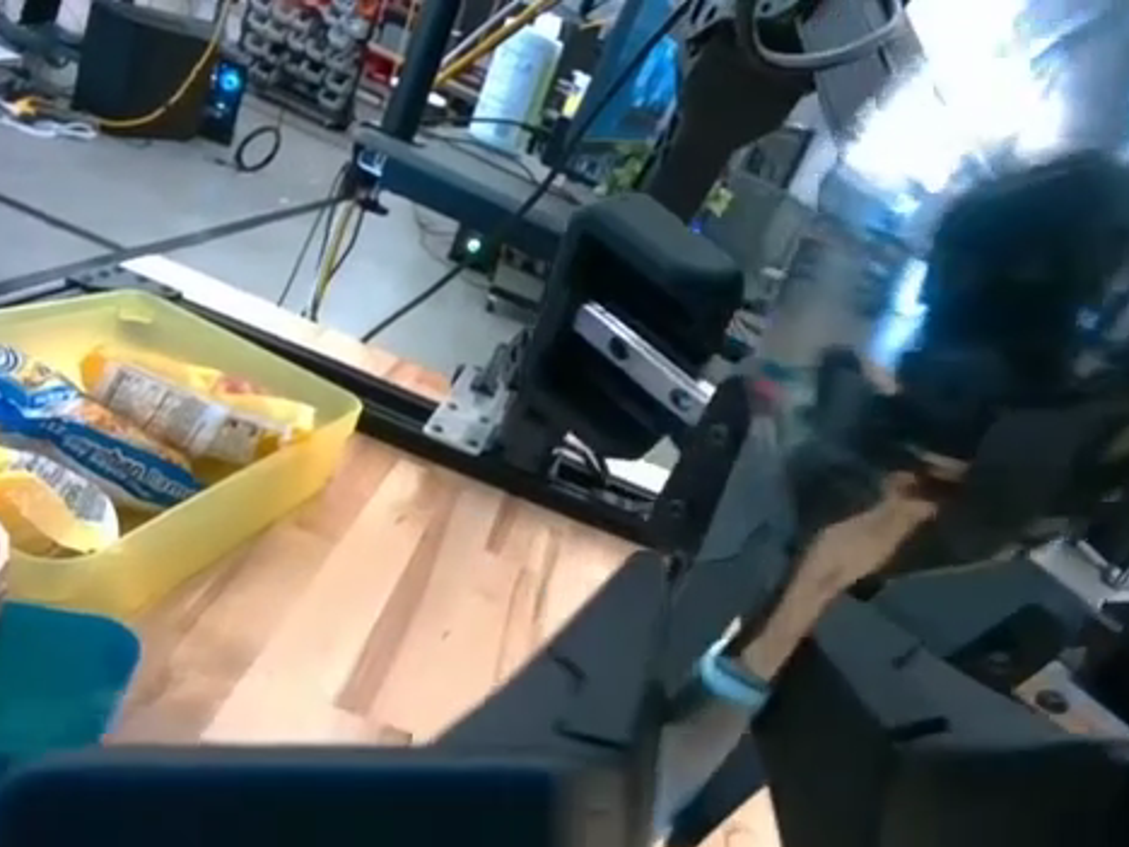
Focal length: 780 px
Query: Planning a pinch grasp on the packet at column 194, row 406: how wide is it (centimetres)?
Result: 4.8 cm
